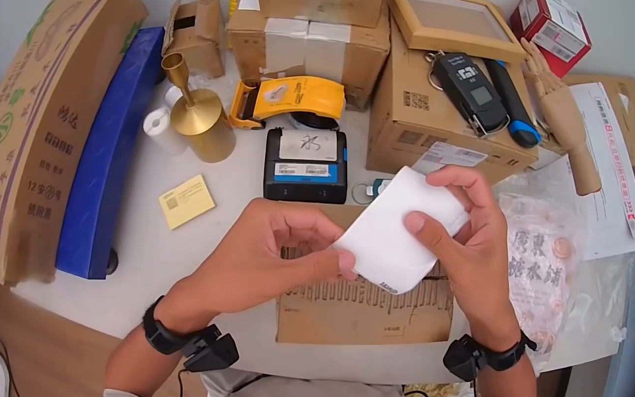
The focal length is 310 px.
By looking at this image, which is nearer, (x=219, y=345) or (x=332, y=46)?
(x=219, y=345)

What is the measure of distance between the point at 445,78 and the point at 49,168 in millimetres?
481

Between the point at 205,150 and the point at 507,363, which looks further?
the point at 205,150

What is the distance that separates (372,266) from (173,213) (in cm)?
30.4

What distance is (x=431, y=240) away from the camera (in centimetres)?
22.5

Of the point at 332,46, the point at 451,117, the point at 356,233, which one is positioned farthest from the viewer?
the point at 332,46

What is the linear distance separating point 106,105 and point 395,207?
407 millimetres

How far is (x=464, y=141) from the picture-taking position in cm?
31.3

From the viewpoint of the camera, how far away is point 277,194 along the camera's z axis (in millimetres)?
393

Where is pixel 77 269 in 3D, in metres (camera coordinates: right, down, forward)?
(-0.309, 0.085, 0.294)

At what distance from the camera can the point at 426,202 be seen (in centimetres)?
24.2

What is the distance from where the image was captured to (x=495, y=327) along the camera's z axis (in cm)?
22.3

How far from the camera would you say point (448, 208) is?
9.66 inches

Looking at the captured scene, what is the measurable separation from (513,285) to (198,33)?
0.609m

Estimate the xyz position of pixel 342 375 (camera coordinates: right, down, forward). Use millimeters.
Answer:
(40, 252, 385)

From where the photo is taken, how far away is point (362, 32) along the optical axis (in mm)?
338

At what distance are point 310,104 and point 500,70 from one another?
26.2 cm

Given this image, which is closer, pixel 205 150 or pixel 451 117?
pixel 451 117

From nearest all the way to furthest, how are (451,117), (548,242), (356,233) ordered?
1. (356,233)
2. (451,117)
3. (548,242)

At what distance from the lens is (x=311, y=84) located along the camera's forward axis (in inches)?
15.43

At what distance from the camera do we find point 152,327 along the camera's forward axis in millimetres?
229

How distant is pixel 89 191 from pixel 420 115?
416mm

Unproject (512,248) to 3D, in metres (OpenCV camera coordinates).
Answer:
(0.313, 0.073, 0.407)
